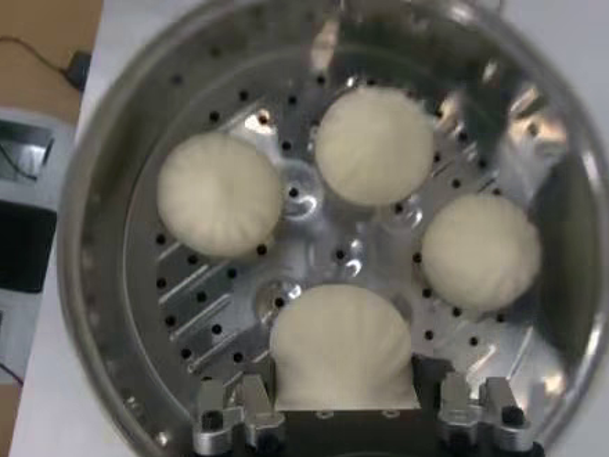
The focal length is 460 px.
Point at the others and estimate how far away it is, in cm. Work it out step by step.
Position in the image: (219, 194)
Opposite edges: (159, 172), (279, 219)
Size in the image = sqrt((279 - 159)**2 + (219 - 172)**2) = 129 px
Real size ~ 7.3 cm
Distance from the camera = focal length * real size / size in the image = 460 * 7.3 / 129 = 26.0 cm
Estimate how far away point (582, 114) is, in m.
0.250
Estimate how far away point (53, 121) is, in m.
0.975
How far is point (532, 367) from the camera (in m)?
0.285
